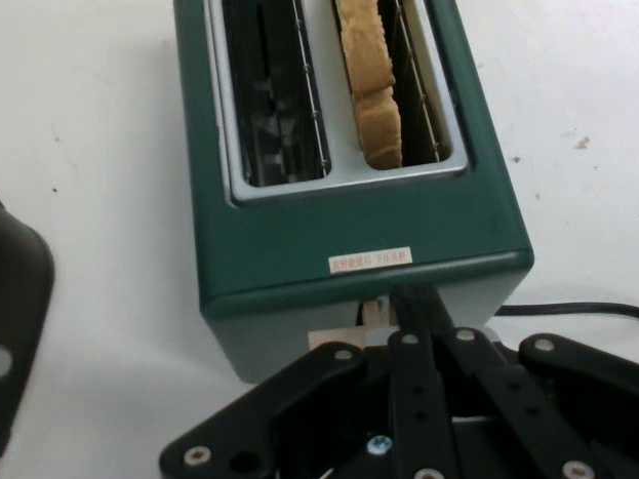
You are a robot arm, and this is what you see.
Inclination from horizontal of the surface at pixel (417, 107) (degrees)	80
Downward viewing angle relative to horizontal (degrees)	66
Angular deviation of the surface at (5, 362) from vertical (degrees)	2
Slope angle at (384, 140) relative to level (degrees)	73
